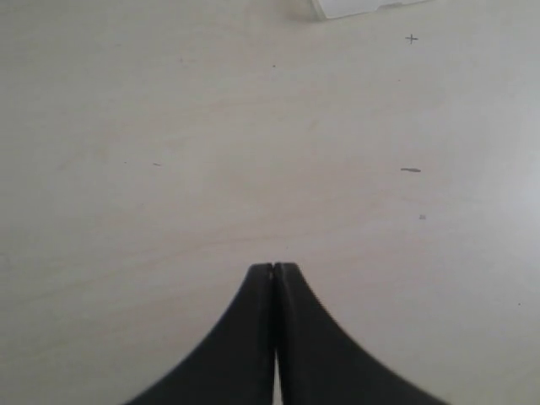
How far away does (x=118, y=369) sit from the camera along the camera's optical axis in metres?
0.214

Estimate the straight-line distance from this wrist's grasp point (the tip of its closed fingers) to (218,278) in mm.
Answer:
123

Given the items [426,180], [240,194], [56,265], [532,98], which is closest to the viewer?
[56,265]

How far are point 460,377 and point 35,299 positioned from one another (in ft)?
0.791

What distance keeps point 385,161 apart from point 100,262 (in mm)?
187

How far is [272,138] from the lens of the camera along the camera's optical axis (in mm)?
270

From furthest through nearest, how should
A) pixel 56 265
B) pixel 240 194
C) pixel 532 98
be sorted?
1. pixel 532 98
2. pixel 240 194
3. pixel 56 265

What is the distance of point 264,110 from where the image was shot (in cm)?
27.5

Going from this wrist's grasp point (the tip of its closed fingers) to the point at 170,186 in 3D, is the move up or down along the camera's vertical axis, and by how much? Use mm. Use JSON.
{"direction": "up", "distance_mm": 30}

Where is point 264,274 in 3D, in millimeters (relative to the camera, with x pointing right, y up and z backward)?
(-1, -24, -107)

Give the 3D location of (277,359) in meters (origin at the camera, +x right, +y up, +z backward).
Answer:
(0.002, -0.045, -0.107)

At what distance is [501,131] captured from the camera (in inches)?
12.08

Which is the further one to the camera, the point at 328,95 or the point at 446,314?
the point at 328,95

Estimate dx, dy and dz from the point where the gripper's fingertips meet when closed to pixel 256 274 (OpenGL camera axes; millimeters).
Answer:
(-5, 8, 12)

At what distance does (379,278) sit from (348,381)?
202mm

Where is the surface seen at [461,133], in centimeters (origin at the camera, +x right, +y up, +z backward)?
(13.8, 3.6, -29.9)

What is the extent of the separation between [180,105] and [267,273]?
18.2 centimetres

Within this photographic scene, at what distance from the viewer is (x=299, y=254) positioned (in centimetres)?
25.0

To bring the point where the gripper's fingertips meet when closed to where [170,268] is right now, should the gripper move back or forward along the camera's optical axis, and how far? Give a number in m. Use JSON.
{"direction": "forward", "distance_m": 0.114}

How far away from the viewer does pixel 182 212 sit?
24.4 cm

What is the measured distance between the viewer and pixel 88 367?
0.212 metres

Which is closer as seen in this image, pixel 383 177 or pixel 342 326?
pixel 342 326

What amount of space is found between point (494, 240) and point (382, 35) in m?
0.167

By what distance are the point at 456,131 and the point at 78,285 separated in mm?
264

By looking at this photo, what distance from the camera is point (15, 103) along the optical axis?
9.66 inches

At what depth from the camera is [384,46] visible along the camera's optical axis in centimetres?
31.1

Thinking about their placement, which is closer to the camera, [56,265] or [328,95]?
[56,265]
